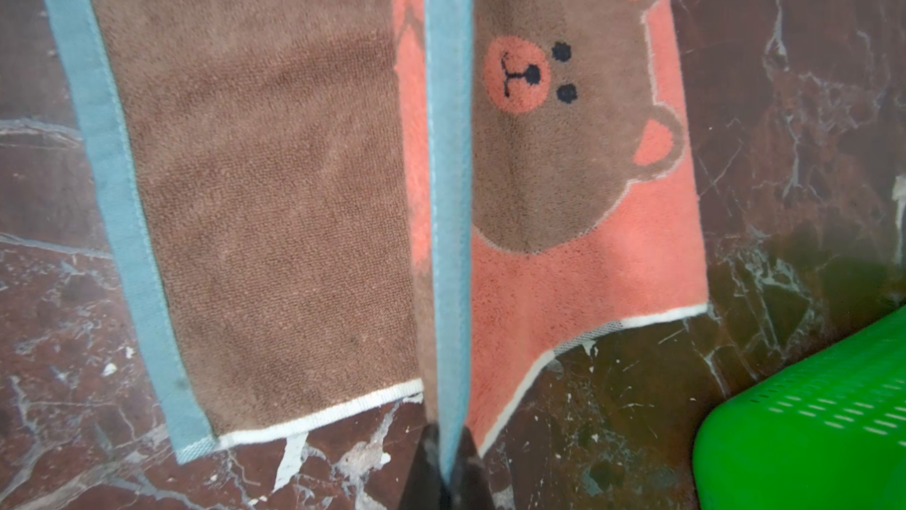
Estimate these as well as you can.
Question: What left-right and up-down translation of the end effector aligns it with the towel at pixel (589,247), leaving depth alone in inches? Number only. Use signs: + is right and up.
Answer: 3.2, 0.3

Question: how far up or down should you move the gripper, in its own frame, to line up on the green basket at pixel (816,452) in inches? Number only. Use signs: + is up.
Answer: -2.6

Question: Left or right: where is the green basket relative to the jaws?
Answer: right

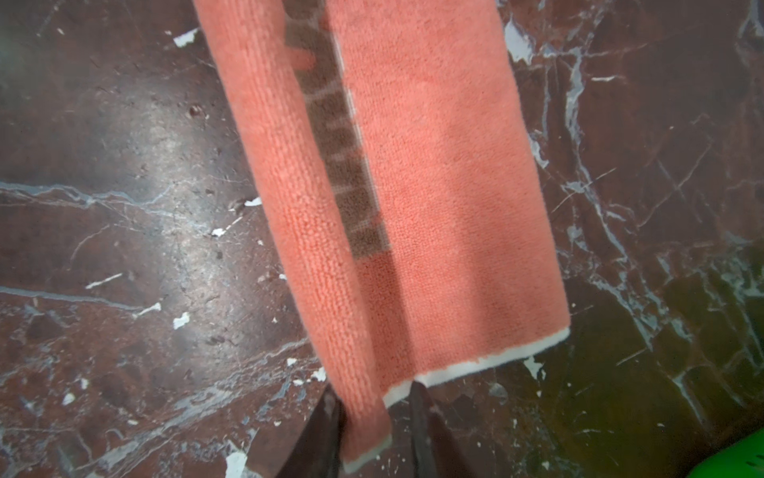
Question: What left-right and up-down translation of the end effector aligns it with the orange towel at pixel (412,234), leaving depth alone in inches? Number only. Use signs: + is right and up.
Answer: 0.7, 1.4

